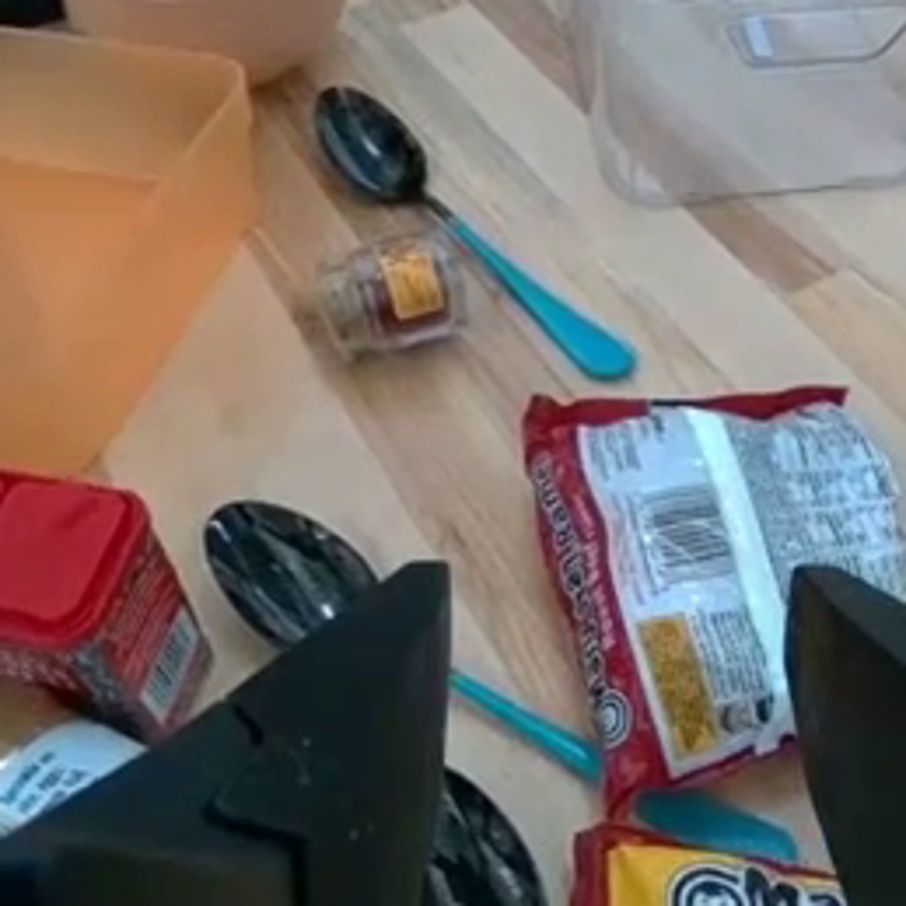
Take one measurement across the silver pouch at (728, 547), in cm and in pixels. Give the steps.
True size ≈ 10.9 cm
Edges: (692, 404), (778, 747)
Size in pixels = sqrt((778 - 692)^2 + (747 - 404)^2) = 354 px
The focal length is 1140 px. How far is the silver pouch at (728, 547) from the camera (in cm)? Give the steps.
Distance from the camera = focal length * true size / size in pixels = 1140 * 10.9 / 354 = 35.1 cm
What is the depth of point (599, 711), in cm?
32.0
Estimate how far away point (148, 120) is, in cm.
49.9
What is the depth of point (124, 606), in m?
0.298
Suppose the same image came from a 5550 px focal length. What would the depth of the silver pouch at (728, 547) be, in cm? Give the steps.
Distance from the camera = focal length * true size / size in pixels = 5550 * 10.9 / 354 = 170.9 cm
